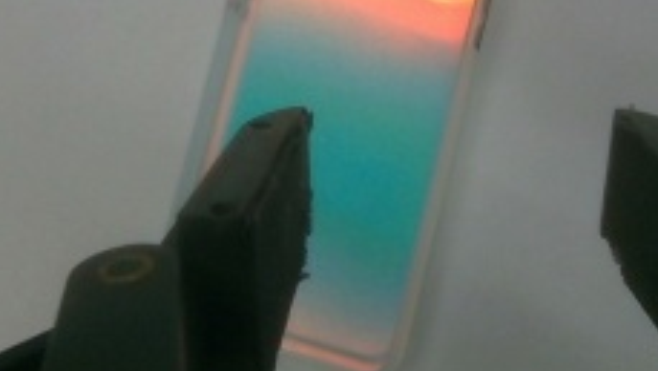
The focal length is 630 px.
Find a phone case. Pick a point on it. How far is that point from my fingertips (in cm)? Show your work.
Where the fingertips would meet: at (450, 145), depth ≈ 11.2 cm
Phone case: at (354, 24), depth ≈ 18.6 cm
Ahead = object depth − fingertip depth = 18.6 − 11.2 = 7.4 cm
Right of the fingertips ≈ -2.3 cm
Down from the fingertips ≈ -3.2 cm
Distance = √(ahead² + right² + down²) = √(7.4² + (-2.3)² + (-3.2)²) = 8.4 cm
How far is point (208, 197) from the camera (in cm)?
7.4
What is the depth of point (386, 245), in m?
0.18
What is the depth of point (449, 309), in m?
0.17
